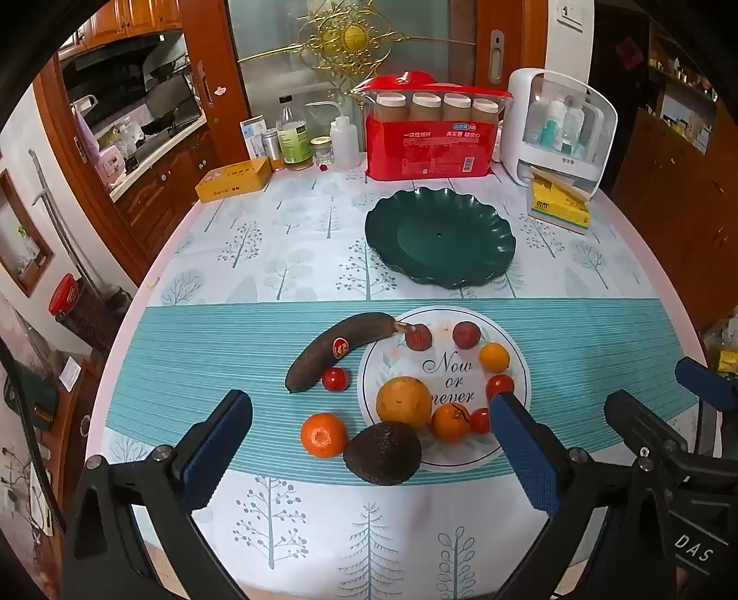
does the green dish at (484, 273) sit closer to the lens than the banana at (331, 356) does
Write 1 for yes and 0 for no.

0

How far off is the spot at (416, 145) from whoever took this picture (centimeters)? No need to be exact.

Around 48 cm.

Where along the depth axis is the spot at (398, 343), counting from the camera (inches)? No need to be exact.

Somewhere near 13 in.

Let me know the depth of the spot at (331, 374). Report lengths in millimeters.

I'd estimate 293 mm.

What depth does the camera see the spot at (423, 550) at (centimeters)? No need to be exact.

Depth: 20 cm.

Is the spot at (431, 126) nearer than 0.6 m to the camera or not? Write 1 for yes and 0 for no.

1

